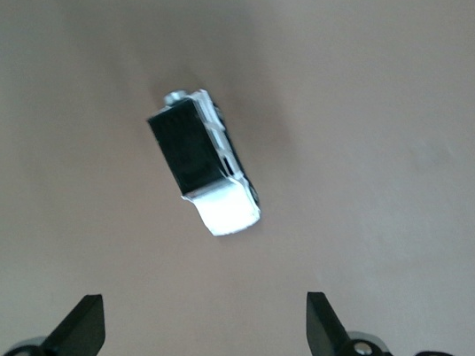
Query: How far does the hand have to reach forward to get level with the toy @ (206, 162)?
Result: 0.116 m
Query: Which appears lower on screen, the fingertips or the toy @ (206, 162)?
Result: the fingertips
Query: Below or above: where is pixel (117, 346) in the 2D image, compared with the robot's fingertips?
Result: below
